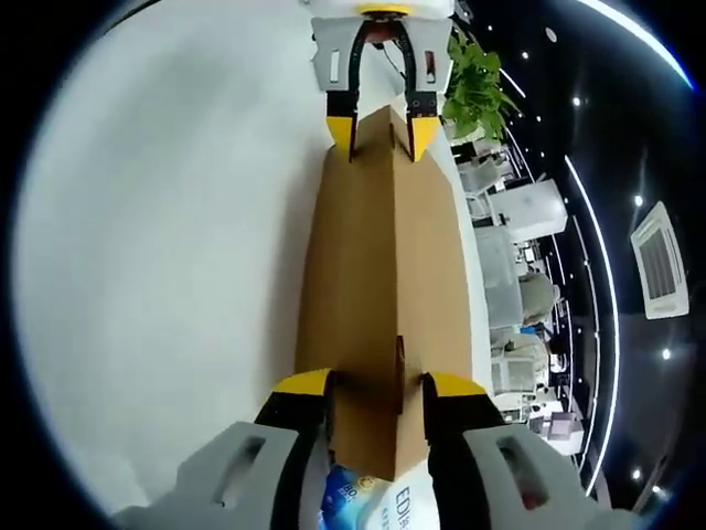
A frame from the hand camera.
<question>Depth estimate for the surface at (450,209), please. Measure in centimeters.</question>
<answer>roughly 24.9 centimeters</answer>
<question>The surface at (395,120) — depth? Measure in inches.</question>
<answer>roughly 7.4 inches</answer>
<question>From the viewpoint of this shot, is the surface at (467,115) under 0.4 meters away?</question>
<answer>no</answer>
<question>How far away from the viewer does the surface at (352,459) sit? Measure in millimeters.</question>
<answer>roughly 95 millimeters</answer>
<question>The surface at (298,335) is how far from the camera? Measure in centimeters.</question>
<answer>roughly 16.7 centimeters</answer>
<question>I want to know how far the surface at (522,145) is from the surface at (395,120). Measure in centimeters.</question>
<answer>roughly 622.4 centimeters</answer>
